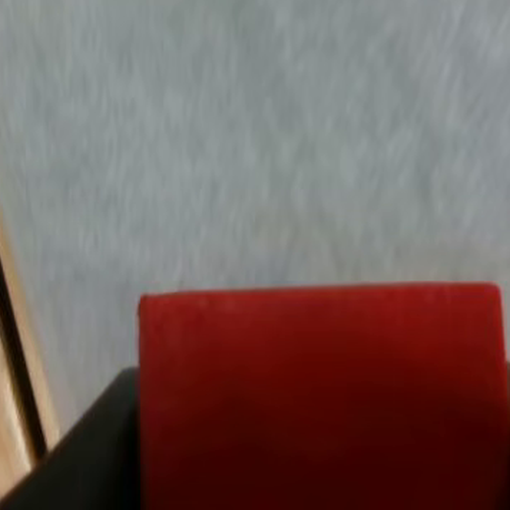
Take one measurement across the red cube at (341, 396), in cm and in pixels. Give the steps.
True size ≈ 3.8 cm
Edges: (138, 396), (509, 396)
Apparent size = 509 - 138 = 371 px
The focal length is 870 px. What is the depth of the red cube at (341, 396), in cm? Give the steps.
Depth = focal length * true size / apparent size = 870 * 3.8 / 371 = 8.9 cm
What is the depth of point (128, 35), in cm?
33.3
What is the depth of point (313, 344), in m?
0.092
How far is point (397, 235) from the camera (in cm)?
32.1
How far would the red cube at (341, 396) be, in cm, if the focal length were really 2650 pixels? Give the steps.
Depth = focal length * true size / apparent size = 2650 * 3.8 / 371 = 27.1 cm
